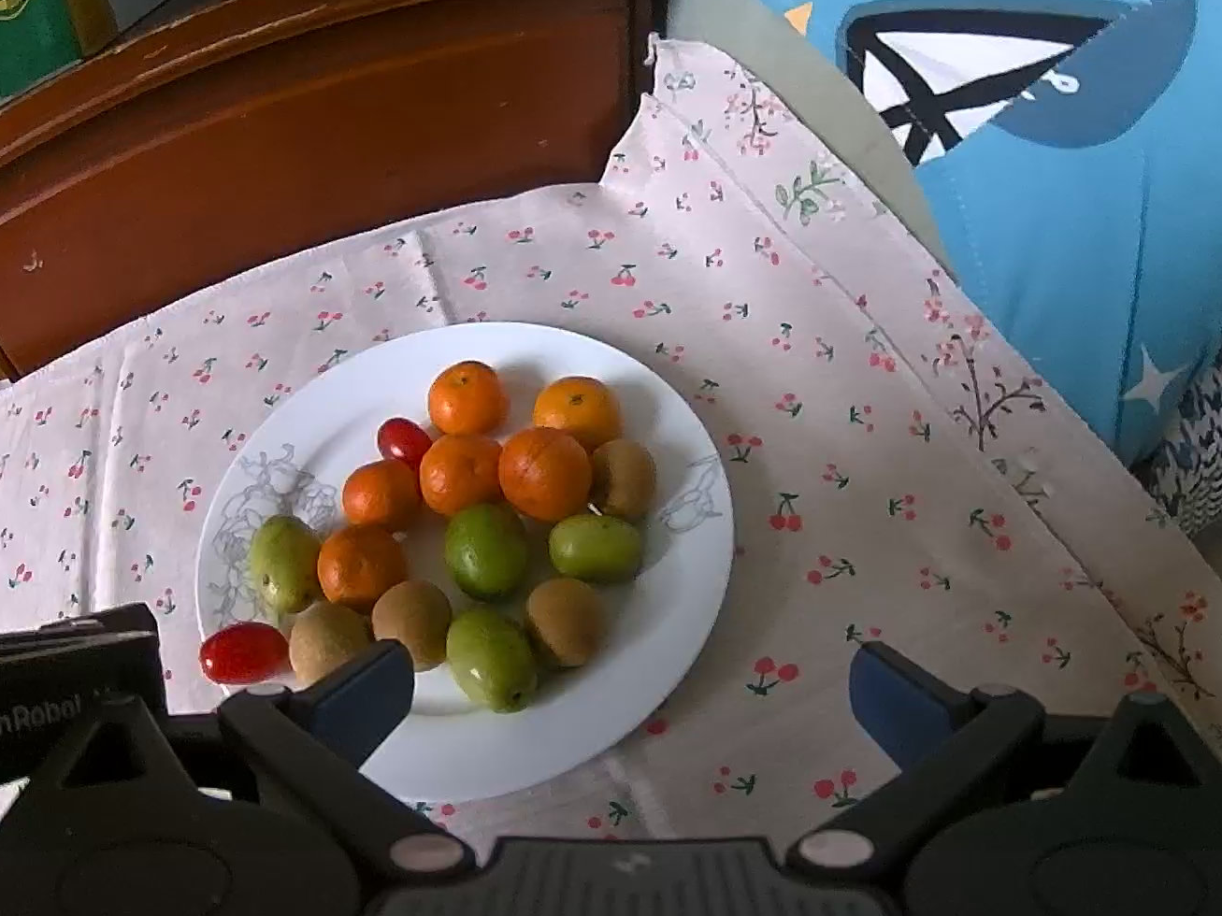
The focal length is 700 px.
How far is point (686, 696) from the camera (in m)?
0.217
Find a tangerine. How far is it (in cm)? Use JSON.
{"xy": [460, 465], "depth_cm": 23.7}
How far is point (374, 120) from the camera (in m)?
0.315
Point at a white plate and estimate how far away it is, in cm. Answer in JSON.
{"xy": [450, 752], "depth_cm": 19.7}
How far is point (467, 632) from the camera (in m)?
0.203
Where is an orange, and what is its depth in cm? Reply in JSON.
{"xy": [543, 465], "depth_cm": 22.6}
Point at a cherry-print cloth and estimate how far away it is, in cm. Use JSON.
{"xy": [922, 499], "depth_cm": 25.0}
